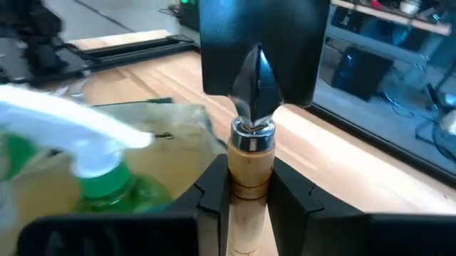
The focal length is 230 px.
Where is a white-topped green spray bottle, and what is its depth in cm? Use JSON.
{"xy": [60, 124], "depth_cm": 12.4}
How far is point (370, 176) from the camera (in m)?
0.387
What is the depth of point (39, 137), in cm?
12.7
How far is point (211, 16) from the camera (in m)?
0.068
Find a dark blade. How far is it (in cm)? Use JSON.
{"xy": [281, 25], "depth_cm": 6.7}
